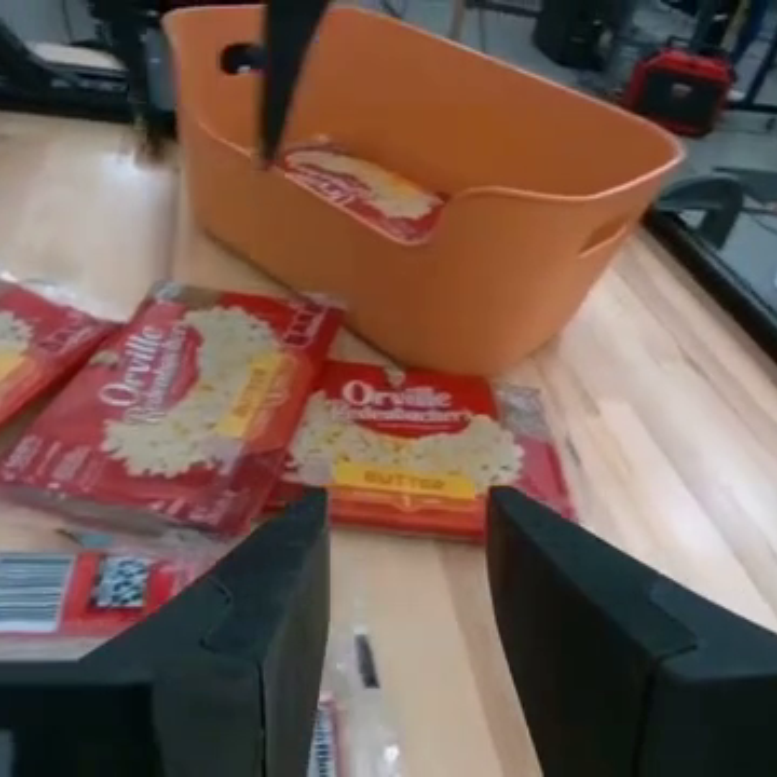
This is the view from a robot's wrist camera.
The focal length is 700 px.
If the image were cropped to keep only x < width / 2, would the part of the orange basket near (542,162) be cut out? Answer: yes
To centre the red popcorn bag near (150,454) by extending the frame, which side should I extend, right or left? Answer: left
